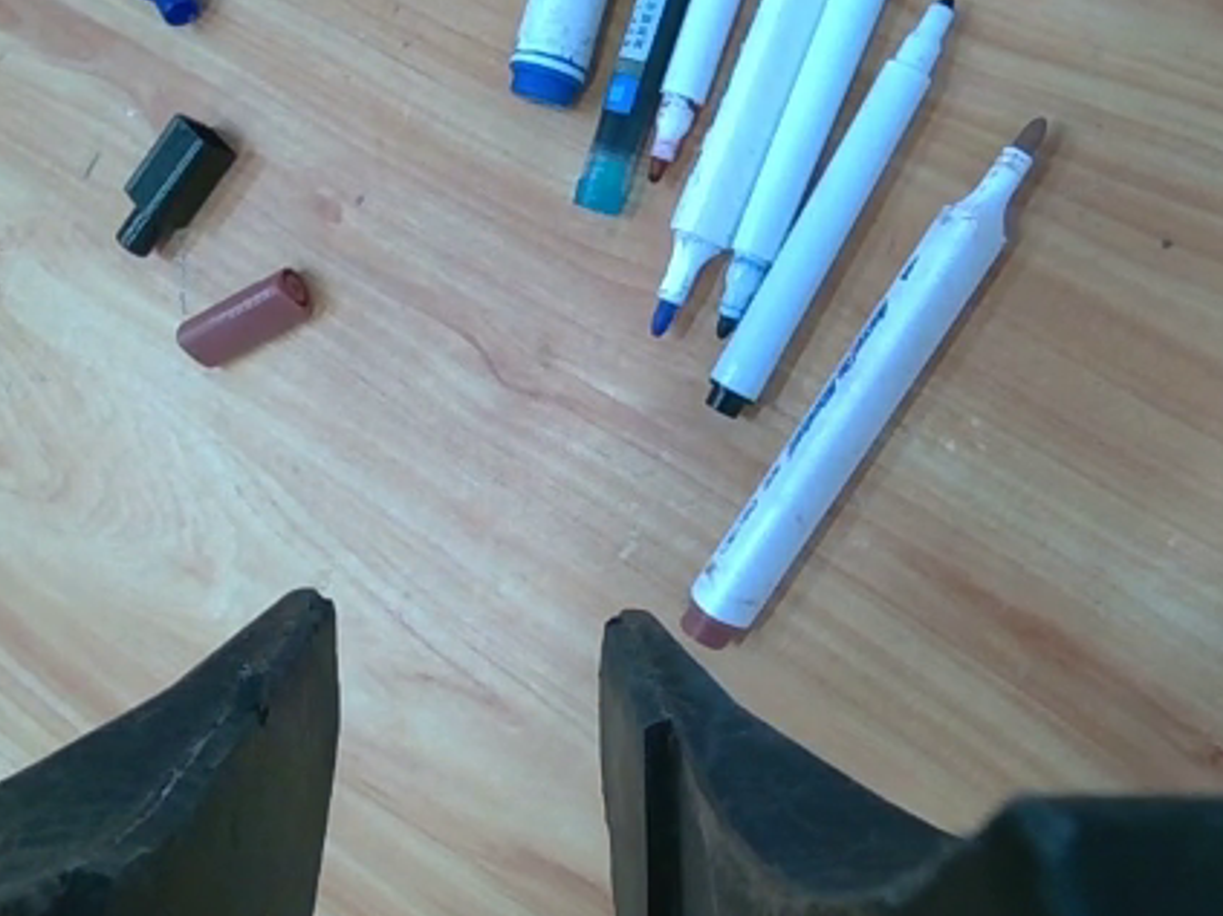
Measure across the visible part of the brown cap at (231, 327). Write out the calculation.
True size ≈ 3.2 cm
Edges: (187, 351), (307, 287)
Apparent size = sqrt((307 - 187)^2 + (351 - 287)^2) = 136 px
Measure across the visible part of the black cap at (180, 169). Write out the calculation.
True size ≈ 3.4 cm
Edges: (128, 246), (210, 127)
Apparent size = sqrt((210 - 128)^2 + (246 - 127)^2) = 145 px
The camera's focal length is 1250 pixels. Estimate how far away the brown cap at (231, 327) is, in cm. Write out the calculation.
Distance = focal length * true size / apparent size = 1250 * 3.2 / 136 = 29.4 cm
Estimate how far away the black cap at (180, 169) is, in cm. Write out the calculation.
Distance = focal length * true size / apparent size = 1250 * 3.4 / 145 = 29.3 cm
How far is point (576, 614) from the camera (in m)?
0.26
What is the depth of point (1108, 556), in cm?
21.6
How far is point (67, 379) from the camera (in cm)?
31.3
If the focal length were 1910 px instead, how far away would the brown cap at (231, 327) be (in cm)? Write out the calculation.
Distance = focal length * true size / apparent size = 1910 * 3.2 / 136 = 44.9 cm
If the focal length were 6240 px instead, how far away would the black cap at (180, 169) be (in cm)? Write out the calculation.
Distance = focal length * true size / apparent size = 6240 * 3.4 / 145 = 146.3 cm
